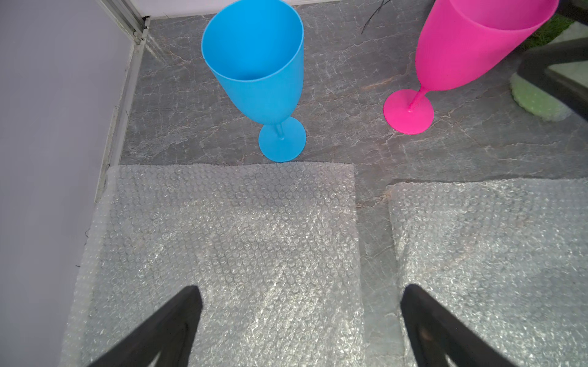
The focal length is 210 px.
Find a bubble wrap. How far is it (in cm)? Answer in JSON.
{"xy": [250, 232], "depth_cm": 28.6}
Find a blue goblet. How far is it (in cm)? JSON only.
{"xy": [254, 35], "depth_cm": 20.4}
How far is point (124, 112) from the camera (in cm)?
36.5
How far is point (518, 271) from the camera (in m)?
0.252
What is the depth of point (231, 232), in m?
0.288
